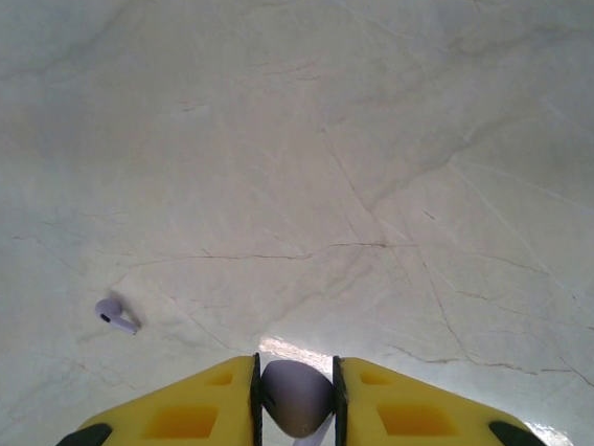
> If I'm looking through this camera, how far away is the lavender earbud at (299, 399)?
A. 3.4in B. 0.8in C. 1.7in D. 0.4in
A
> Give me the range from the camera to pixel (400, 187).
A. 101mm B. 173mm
B
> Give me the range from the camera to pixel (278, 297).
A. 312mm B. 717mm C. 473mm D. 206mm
D
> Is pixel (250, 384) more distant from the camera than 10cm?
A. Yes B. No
B
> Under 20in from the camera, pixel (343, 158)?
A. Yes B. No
A
